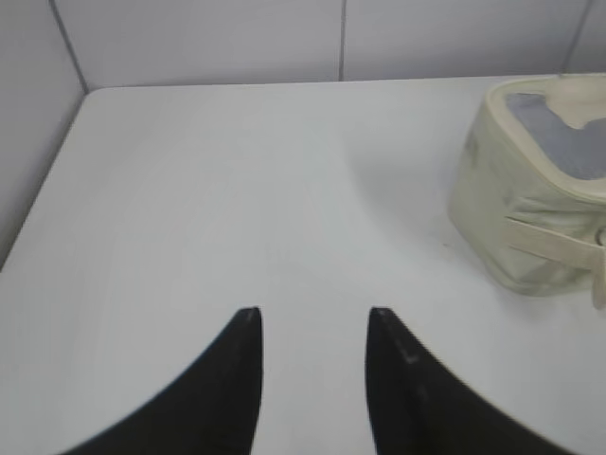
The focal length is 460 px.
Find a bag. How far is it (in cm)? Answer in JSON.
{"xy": [528, 198], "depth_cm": 37.2}
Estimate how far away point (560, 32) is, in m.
0.74
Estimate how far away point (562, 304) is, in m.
0.43
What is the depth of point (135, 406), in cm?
36.0
